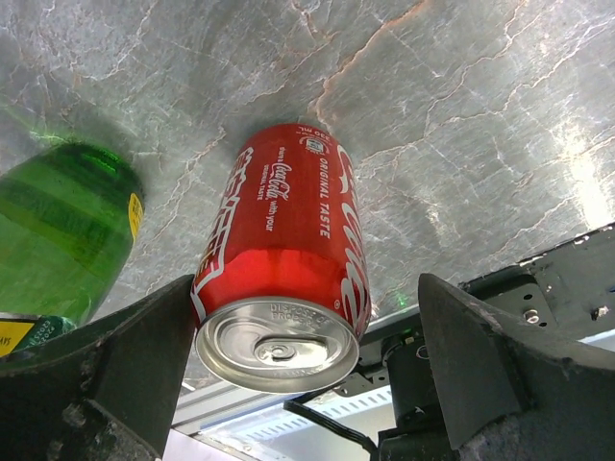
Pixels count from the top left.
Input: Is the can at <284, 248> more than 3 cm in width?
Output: yep
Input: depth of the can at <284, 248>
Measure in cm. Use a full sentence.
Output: The can at <284, 248> appears at a camera distance of 11.8 cm.
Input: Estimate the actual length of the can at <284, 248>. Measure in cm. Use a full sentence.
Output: From one end to the other, the can at <284, 248> is roughly 12.0 cm.
